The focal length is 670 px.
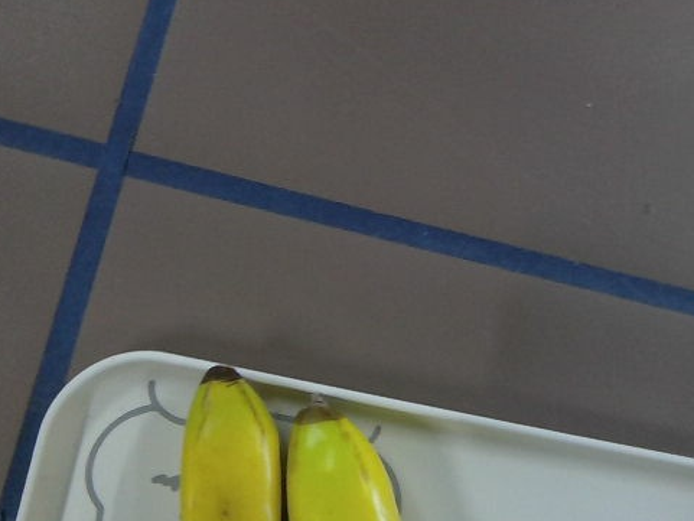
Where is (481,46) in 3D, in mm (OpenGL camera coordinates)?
(53, 85, -265)

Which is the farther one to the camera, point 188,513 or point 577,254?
point 577,254

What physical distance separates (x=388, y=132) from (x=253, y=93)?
54 mm

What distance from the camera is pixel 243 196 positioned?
0.837 ft

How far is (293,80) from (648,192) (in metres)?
0.148

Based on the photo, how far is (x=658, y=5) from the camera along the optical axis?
0.888 feet

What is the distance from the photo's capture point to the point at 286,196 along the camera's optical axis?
0.256 metres

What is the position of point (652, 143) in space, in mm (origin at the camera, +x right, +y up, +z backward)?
(124, 47, -265)

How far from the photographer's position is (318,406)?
0.761 feet

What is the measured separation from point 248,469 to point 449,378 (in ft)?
0.275

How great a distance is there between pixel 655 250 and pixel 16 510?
0.256 m

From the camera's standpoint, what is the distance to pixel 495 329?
0.255 metres

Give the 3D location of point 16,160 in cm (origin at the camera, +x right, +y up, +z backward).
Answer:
(-12.1, 3.6, -25.2)

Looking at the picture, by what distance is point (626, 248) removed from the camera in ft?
0.856

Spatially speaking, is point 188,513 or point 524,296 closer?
point 188,513

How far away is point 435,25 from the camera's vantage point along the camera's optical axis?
0.868 ft

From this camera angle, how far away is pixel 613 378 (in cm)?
25.6

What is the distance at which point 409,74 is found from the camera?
0.262 meters

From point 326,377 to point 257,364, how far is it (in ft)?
0.085

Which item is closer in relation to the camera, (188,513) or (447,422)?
(188,513)

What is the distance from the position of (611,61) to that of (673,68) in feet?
0.087
